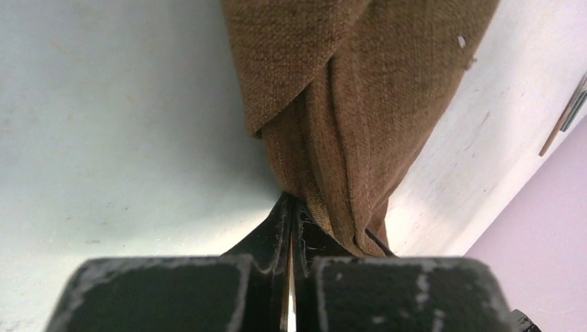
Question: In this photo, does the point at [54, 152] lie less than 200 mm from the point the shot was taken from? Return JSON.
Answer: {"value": true}

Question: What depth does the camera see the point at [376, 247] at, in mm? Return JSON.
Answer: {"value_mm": 159}

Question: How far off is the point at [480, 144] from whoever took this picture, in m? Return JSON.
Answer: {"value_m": 0.309}

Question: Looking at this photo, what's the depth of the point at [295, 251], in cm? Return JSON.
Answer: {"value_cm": 8.0}

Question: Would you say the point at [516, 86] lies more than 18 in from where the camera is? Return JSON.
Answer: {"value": false}

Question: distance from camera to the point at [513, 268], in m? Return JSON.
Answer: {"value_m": 0.724}

